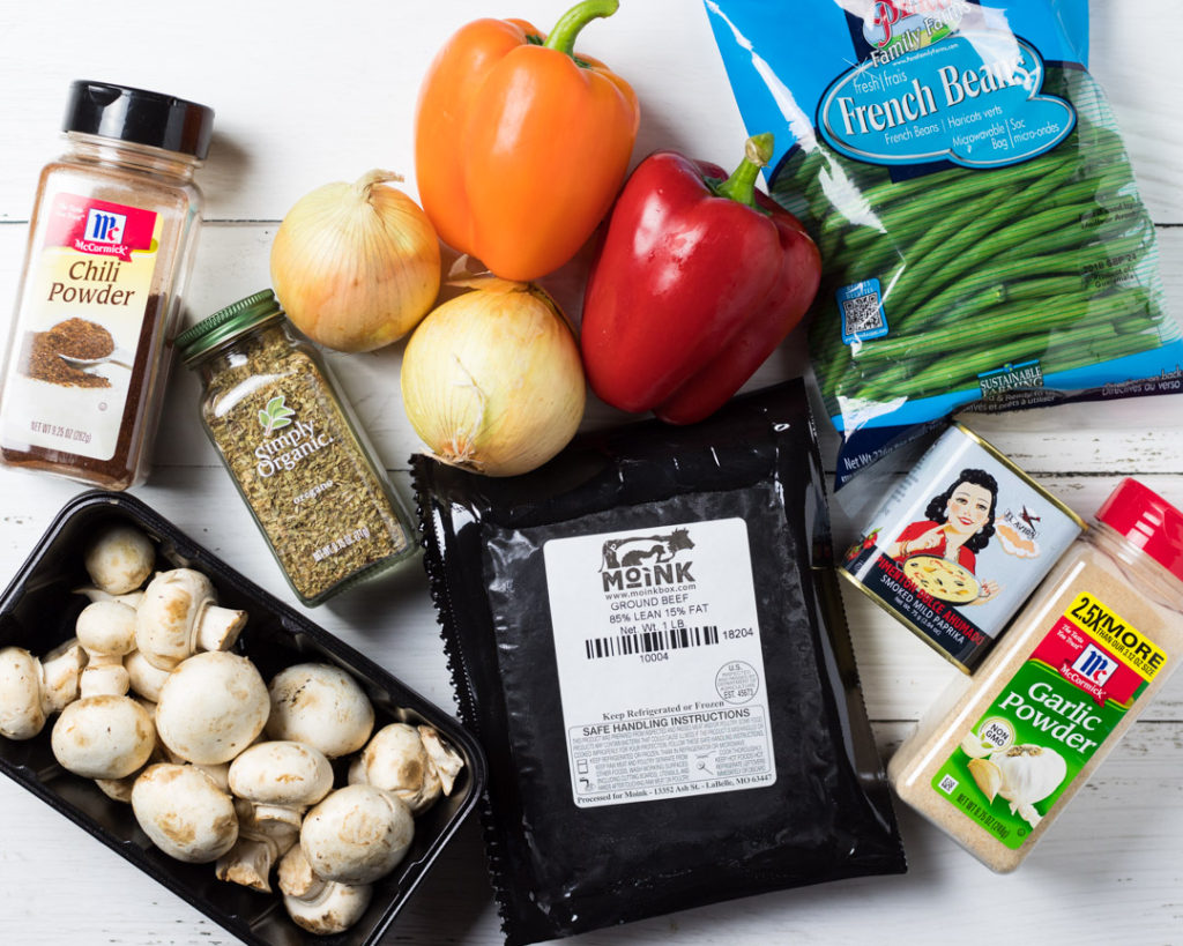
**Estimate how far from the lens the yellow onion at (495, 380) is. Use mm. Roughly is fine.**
Roughly 481 millimeters.

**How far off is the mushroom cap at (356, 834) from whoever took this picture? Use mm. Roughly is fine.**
Roughly 465 millimeters.

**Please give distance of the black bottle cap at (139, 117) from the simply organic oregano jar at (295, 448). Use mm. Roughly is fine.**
Roughly 130 millimeters.

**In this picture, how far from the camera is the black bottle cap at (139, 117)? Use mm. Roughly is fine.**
Roughly 488 millimeters.

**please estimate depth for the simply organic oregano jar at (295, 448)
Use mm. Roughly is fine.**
Roughly 501 millimeters.

